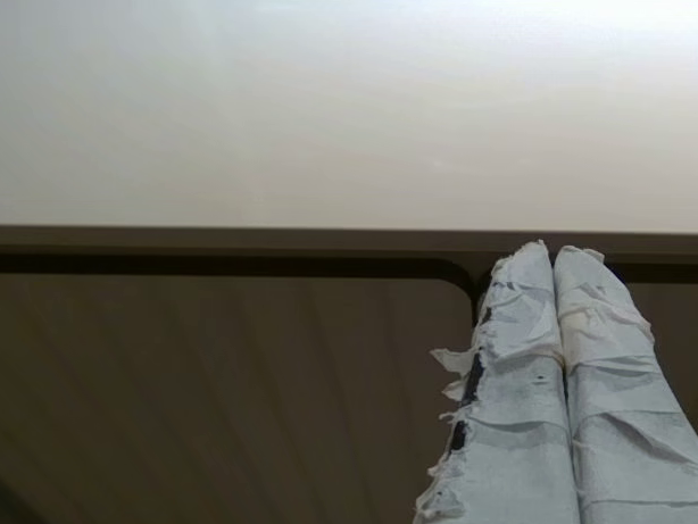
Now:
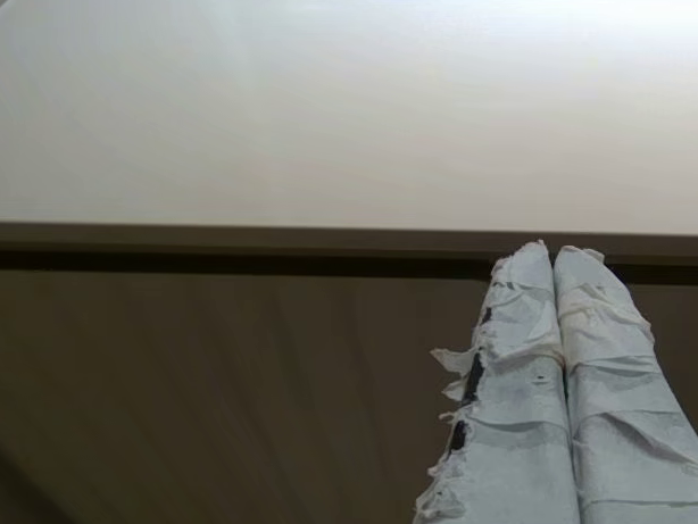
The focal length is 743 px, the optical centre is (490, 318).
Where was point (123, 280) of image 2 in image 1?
[87, 282]
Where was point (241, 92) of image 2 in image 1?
[208, 92]
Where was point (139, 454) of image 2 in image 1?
[111, 457]
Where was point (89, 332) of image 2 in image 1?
[55, 335]
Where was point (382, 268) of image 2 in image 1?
[348, 268]
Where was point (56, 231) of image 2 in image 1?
[17, 233]
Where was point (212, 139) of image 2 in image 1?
[177, 139]
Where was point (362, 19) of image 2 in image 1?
[330, 19]
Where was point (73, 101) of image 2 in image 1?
[37, 102]
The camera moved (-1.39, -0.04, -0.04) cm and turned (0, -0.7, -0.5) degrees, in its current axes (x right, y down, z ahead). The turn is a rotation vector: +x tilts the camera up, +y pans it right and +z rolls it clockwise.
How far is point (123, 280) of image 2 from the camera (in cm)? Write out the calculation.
Match in image 1: (87, 282)
Lens distortion: small
Without the rotation = (87, 282) rotated by (0, 0.7, 0.5) degrees = (99, 279)
Shift in x = 99 - 123 = -24 px
Pixels from centre = 99 - 490 = -391 px
Depth = (focal length · move right - pixels from centre · move ahead) / shift = (743 · (-1.39) - (-391) · (-0.04)) / (-24) = (-1032.77 - 15.64) / (-24) = -1048.41 / (-24) = 43.7 cm
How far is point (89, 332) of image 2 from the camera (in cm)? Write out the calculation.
Match in image 1: (55, 335)
Lens distortion: small
Without the rotation = (55, 335) rotated by (0, 0.7, 0.5) degrees = (67, 331)
Shift in x = 67 - 89 = -22 px
Pixels from centre = 67 - 490 = -423 px
Depth = (focal length · move right - pixels from centre · move ahead) / shift = (743 · (-1.39) - (-423) · (-0.04)) / (-22) = (-1032.77 - 16.92) / (-22) = -1049.69 / (-22) = 47.7 cm
